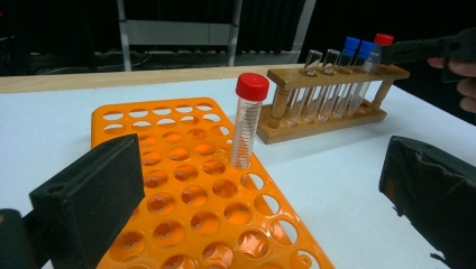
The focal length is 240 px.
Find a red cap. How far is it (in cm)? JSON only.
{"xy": [253, 83], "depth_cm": 15.7}
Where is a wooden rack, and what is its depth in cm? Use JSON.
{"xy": [290, 79], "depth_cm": 26.6}
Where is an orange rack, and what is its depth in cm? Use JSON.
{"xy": [216, 221], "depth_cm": 15.6}
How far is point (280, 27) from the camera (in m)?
2.52
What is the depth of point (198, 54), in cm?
226.4
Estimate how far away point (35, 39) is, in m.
1.58
